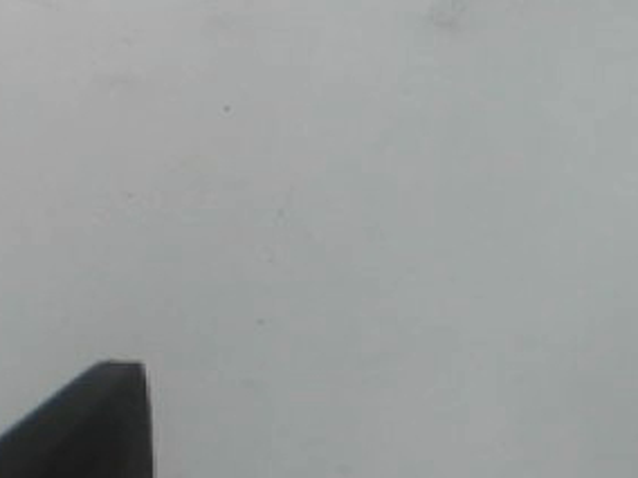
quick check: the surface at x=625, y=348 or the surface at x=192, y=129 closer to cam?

The surface at x=625, y=348.

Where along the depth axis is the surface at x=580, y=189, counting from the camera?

43.2cm.

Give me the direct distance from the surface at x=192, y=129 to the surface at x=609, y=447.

21.1cm.

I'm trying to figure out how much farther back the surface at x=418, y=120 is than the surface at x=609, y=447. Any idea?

9.2cm.

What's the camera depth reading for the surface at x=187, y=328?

41.2cm.

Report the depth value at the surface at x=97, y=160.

46.3cm.

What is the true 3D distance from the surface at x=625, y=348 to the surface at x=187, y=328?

15.5cm.

